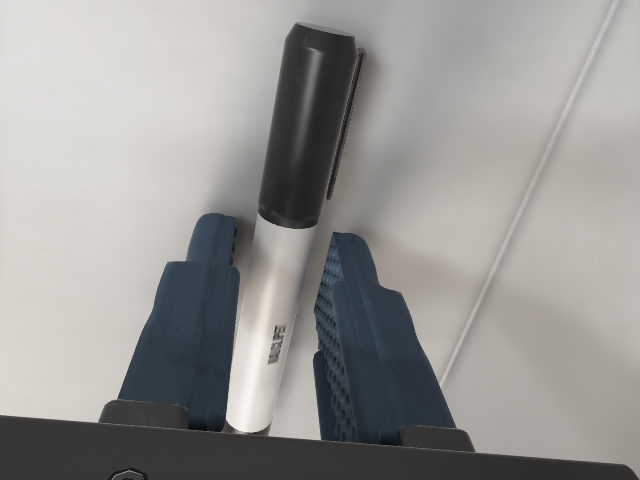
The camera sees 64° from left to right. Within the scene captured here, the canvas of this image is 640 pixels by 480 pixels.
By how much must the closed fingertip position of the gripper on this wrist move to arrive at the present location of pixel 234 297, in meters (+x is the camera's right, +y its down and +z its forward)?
(-0.006, 0.005, -0.043)

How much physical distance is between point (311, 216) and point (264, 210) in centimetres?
1.3

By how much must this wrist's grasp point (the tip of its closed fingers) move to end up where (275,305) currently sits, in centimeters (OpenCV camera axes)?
(0.0, 1.2, -0.6)

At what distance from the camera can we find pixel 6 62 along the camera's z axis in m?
0.111

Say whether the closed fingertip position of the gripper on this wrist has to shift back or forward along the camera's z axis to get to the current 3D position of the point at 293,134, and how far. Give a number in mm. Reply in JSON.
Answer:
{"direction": "back", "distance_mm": 29}

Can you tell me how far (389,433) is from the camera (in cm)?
8.4

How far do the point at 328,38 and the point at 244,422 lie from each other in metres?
0.122

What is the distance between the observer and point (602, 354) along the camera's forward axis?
0.153 m

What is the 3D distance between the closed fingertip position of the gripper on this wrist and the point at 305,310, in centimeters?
2.9

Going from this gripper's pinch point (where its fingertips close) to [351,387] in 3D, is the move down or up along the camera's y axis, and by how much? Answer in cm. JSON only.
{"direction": "down", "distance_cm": 2.0}

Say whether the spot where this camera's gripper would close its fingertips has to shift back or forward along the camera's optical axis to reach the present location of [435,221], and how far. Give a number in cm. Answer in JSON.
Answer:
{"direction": "forward", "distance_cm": 2.2}

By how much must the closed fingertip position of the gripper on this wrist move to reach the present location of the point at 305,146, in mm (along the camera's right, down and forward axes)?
(9, -30, -28)

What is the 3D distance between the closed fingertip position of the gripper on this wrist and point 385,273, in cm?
4.4

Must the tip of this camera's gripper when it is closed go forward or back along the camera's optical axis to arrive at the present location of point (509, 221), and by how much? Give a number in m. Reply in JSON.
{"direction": "forward", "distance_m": 0.034}

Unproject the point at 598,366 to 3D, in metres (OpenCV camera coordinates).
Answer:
(0.084, 0.038, 0.154)

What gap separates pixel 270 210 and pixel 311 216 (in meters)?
0.011

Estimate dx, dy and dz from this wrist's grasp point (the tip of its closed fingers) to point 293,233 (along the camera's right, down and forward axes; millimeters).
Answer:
(6, -9, -16)

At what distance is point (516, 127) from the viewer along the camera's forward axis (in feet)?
0.545

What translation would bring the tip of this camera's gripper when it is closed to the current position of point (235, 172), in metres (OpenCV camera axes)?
(-0.011, -0.026, -0.012)

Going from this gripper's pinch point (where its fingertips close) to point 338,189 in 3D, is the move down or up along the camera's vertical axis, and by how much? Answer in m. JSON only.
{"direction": "up", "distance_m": 0.023}
